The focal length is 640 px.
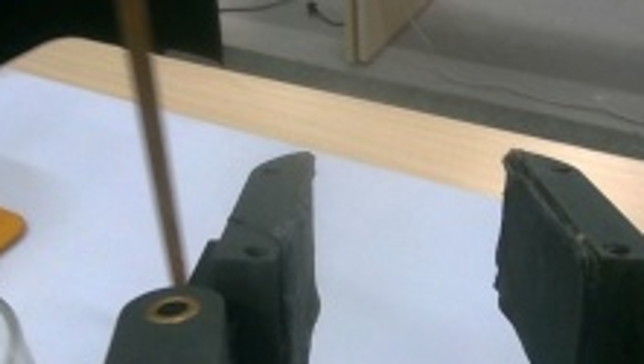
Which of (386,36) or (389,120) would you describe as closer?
(389,120)

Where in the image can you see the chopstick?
(135,59)

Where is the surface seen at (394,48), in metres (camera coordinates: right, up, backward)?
(0.231, 0.422, -1.972)

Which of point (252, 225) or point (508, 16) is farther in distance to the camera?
point (508, 16)

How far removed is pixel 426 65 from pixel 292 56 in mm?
412

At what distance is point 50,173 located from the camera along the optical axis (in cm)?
39.7

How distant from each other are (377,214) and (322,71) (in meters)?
1.568

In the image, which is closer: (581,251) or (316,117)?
(581,251)

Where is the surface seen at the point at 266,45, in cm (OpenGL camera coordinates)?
(-17.5, 44.2, -204.0)

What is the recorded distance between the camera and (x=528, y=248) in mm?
88

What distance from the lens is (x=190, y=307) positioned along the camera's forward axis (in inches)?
2.71

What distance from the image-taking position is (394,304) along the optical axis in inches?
11.64

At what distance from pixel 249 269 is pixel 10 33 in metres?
1.348

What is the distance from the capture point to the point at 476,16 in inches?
84.04

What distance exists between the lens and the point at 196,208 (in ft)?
1.182

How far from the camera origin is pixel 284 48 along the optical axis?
200.7 cm

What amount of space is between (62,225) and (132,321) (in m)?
0.316

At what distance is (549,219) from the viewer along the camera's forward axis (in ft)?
0.265
